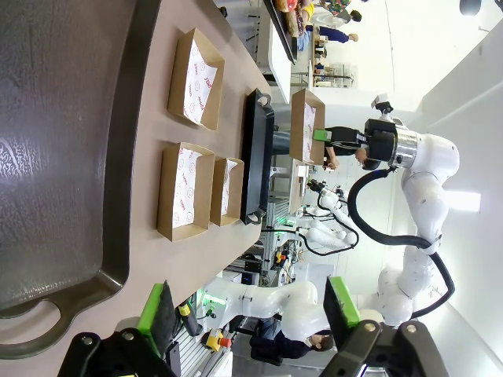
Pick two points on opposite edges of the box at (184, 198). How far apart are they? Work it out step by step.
True size ≈ 15.6 cm
Opposite edges: (181, 239), (189, 144)
Apparent size = √((189 - 181)² + (239 - 144)²) = 95 px
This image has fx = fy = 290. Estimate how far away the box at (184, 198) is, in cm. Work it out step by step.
Depth = focal length × true size / apparent size = 290 × 15.6 / 95 = 47.6 cm
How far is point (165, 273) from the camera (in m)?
0.43
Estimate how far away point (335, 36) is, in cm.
401.6
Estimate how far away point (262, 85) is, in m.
0.92
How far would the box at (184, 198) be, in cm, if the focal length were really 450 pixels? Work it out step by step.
Depth = focal length × true size / apparent size = 450 × 15.6 / 95 = 73.9 cm
